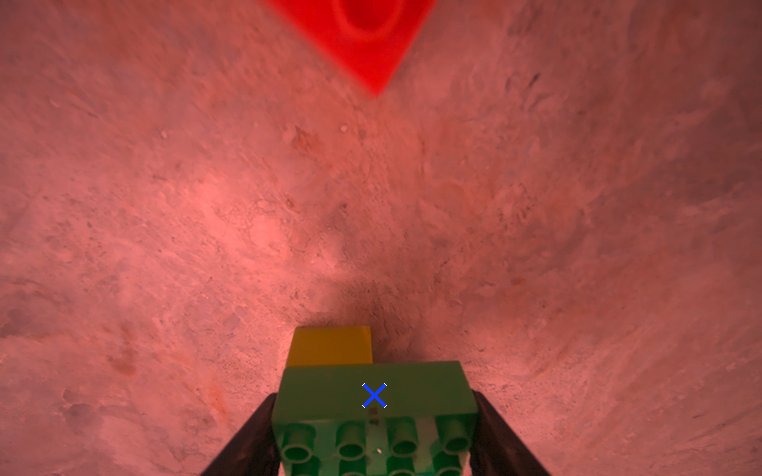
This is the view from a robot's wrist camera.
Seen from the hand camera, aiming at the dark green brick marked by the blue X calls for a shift up.
